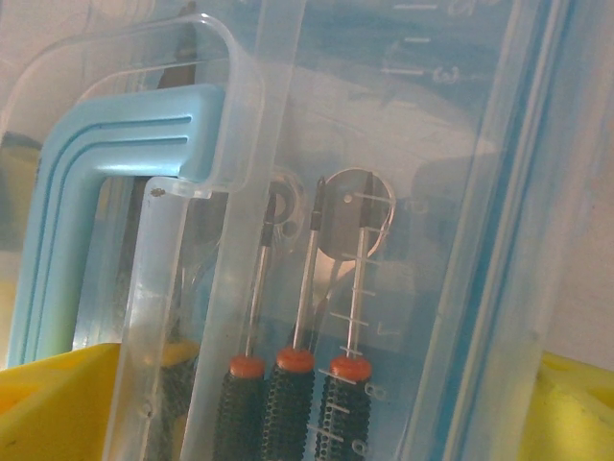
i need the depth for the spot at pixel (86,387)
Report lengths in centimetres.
About 7.6 cm

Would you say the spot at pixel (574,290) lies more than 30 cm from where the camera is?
Nope

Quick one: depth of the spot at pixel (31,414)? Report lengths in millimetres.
About 62 mm

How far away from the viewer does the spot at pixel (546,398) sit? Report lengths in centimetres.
About 7.2 cm

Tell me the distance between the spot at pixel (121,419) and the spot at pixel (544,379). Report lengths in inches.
About 3.5 in

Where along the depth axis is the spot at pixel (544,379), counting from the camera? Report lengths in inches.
About 2.9 in

